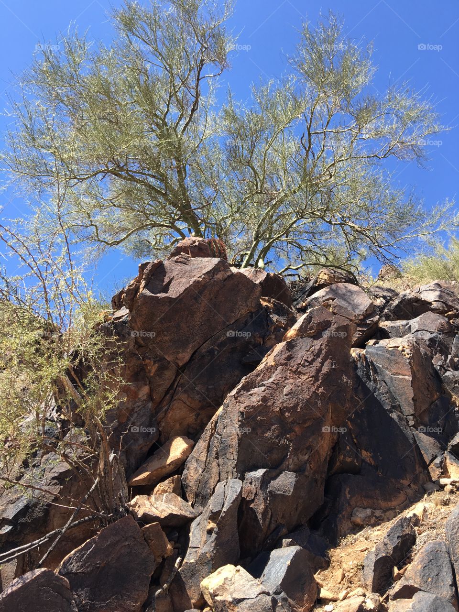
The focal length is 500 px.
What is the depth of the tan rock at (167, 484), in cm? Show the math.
Edges: (152, 493), (182, 493)
Physical size ≈ 37.7 cm
Size in the image = 182 - 152 = 30 px
Distance from the camera = focal length · physical size / size in the image = 500 · 37.7 / 30 = 628.3 cm
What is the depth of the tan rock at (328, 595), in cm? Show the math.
Edges: (317, 595), (337, 597)
Physical size ≈ 20.4 cm
Size in the image = √((337 - 317)² + (597 - 595)²) = 20 px
Distance from the camera = focal length · physical size / size in the image = 500 · 20.4 / 20 = 510.0 cm
